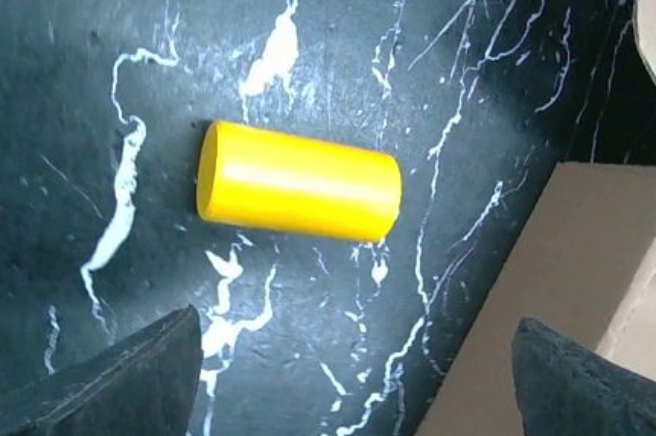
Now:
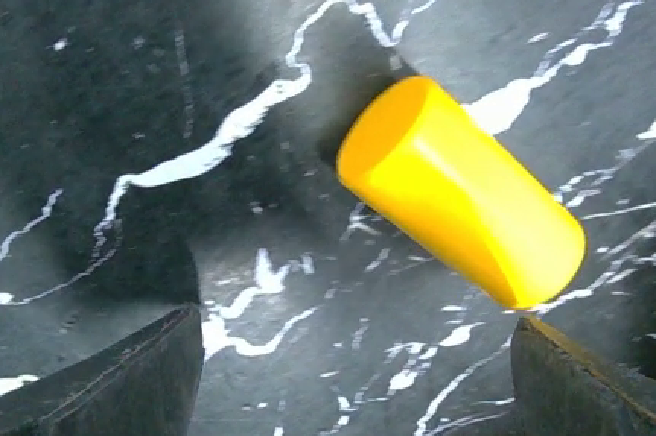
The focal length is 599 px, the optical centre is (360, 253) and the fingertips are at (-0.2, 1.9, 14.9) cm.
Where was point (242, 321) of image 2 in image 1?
[234, 308]
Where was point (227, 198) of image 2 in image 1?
[157, 234]
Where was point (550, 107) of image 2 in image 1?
[315, 17]
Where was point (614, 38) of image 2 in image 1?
out of view
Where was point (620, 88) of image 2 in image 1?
out of view
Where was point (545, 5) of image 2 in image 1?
out of view
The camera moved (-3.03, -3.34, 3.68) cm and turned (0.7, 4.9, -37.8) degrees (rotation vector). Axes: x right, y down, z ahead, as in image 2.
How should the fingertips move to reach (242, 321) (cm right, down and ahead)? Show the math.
Match in image 1: (234, 308)
Lens distortion: small
Corrected for the turn = (234, 308) rotated by (-0.7, -4.9, 37.8) degrees = (173, 209)
Parallax in y = 209 − 321 = -112 px
Pixels from centre = 209 − 253 = -44 px
Depth = (focal length × move down − pixels from centre × move ahead) ÷ parallax = (599 × (-3.34) − (-44) × 3.68) ÷ (-112) = (-2000.66 − (-161.92)) ÷ (-112) = -1838.74 ÷ (-112) = 16.4 cm
Right of the camera = (x − centre x) × depth ÷ focal length = (242 − 360) × 16.4 ÷ 599 = -3.2 cm
Down from the camera = (y − centre y) × depth ÷ focal length = (321 − 253) × 16.4 ÷ 599 = 1.9 cm
Offset = (right, down, depth) − fingertips = (-3.2, 1.9, 16.4) − (-0.2, 1.9, 14.9) = (-3.0, 0.0, 1.5) cm
Between the fingers? maybe
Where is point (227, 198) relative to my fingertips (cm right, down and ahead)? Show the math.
Match in image 1: (157, 234)
Lens distortion: small
Corrected for the turn = (157, 234) rotated by (-0.7, -4.9, 37.8) degrees = (156, 100)
Parallax in y = 100 − 198 = -98 px
Pixels from centre = 100 − 253 = -153 px
Depth = (focal length × move down − pixels from centre × move ahead) ÷ parallax = (599 × (-3.34) − (-153) × 3.68) ÷ (-98) = (-2000.66 − (-563.04)) ÷ (-98) = -1437.62 ÷ (-98) = 14.7 cm
Right of the camera = (x − centre x) × depth ÷ focal length = (227 − 360) × 14.7 ÷ 599 = -3.3 cm
Down from the camera = (y − centre y) × depth ÷ focal length = (198 − 253) × 14.7 ÷ 599 = -1.3 cm
Offset = (right, down, depth) − fingertips = (-3.3, -1.3, 14.7) − (-0.2, 1.9, 14.9) = (-3.1, -3.2, -0.2) cm
Between the fingers? no
